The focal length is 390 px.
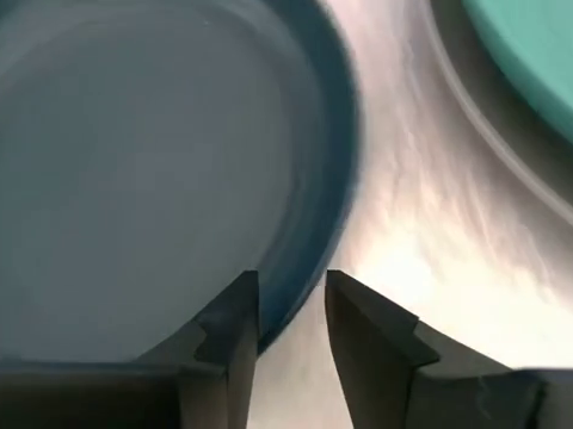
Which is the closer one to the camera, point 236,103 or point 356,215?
point 356,215

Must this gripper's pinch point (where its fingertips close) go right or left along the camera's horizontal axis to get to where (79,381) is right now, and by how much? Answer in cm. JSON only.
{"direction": "left", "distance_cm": 1.9}

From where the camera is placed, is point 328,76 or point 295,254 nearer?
point 295,254

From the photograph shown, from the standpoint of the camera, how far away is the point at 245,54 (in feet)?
0.56

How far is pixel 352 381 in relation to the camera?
3.33 inches

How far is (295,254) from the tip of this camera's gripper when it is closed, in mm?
31

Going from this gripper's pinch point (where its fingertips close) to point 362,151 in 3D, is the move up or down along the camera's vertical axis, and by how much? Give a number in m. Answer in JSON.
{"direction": "up", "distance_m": 0.044}

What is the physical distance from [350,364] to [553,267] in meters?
0.09

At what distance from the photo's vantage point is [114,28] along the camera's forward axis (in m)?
0.18

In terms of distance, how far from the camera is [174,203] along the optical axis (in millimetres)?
152

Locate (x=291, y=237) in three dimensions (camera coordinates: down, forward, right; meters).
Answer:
(0.009, 0.142, 0.002)

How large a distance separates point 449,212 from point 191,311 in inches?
3.87

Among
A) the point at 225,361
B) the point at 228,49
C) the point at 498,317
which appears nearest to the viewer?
the point at 225,361

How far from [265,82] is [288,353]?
0.363ft

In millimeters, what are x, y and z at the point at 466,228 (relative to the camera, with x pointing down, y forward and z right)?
(5, 139, 62)

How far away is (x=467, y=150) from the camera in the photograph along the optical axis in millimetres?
149

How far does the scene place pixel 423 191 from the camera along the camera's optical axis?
0.14m

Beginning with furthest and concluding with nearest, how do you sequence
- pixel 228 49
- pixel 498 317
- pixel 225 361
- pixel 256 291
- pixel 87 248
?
1. pixel 228 49
2. pixel 87 248
3. pixel 498 317
4. pixel 256 291
5. pixel 225 361

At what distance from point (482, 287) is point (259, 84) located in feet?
0.38

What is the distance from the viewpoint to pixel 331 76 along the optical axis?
161 mm

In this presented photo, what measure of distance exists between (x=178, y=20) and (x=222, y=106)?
54mm

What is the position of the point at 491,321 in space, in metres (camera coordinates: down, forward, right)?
(0.034, 0.129, 0.066)

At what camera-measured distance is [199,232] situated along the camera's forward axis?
0.482 ft

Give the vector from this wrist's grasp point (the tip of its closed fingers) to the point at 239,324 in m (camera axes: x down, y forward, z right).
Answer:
(0.000, -0.039, -0.010)

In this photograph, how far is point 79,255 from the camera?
0.15 m

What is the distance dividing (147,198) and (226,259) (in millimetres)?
43

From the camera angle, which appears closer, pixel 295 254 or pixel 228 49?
pixel 295 254
